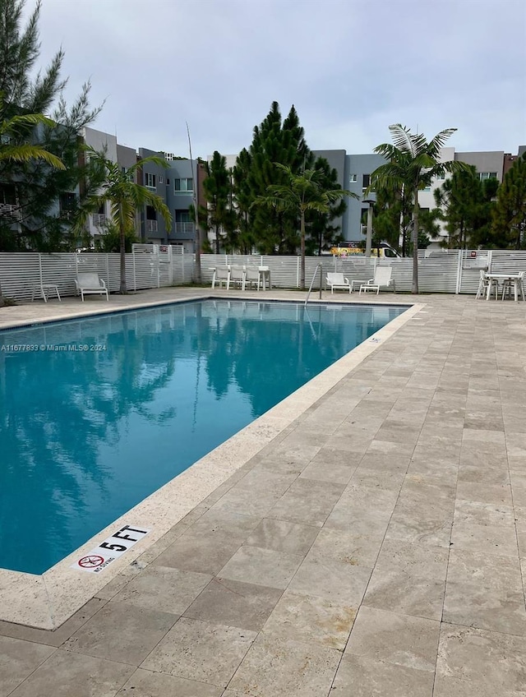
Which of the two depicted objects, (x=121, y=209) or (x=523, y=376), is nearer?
(x=523, y=376)

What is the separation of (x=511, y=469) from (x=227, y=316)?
10394mm

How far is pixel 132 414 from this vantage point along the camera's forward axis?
231 inches

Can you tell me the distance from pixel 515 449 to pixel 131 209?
1438 cm

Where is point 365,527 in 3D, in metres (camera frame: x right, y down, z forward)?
(0.52, 0.91, 2.91)

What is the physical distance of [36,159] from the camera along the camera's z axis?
583 inches

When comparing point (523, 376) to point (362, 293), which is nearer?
point (523, 376)

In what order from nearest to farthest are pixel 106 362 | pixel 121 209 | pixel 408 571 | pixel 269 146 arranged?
pixel 408 571
pixel 106 362
pixel 121 209
pixel 269 146

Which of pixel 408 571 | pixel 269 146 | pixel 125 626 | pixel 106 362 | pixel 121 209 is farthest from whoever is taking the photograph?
pixel 269 146

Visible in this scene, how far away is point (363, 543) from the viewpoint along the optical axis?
8.99 feet

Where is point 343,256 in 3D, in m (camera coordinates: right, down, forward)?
(2.88, -3.30, 20.59)

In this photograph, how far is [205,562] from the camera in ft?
8.40

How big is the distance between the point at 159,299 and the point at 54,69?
6.72m

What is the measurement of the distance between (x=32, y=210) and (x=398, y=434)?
13.6 m

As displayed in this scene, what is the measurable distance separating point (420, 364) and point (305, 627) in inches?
214

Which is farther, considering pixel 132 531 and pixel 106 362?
pixel 106 362

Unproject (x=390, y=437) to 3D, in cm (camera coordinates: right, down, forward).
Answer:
(97, 68, 434)

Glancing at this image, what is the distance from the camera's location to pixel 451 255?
19.7m

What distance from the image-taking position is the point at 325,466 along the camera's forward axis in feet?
12.3

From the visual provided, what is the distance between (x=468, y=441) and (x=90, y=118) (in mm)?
14842

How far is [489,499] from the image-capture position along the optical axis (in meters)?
3.25

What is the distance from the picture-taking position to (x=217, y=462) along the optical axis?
391cm

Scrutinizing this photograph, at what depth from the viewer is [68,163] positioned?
1545cm
